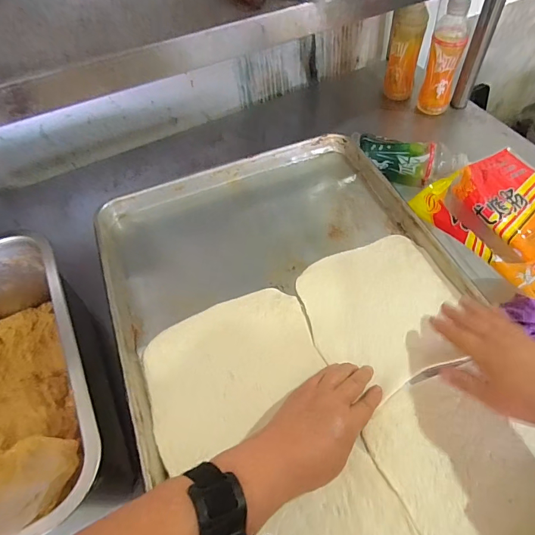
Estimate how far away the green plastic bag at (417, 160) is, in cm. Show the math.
Edge pixels: (359, 147), (468, 161)
True size ≈ 20.7 cm
Apparent size = √((468 - 359)² + (161 - 147)²) = 110 px
Focal length ≈ 380 px
Depth = focal length × true size / apparent size = 380 × 20.7 / 110 = 71.5 cm
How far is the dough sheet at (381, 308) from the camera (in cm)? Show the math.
Edge pixels: (324, 257), (395, 394)
True size ≈ 19.1 cm
Apparent size = √((395 - 324)² + (394 - 257)²) = 154 px
Depth = focal length × true size / apparent size = 380 × 19.1 / 154 = 47.1 cm
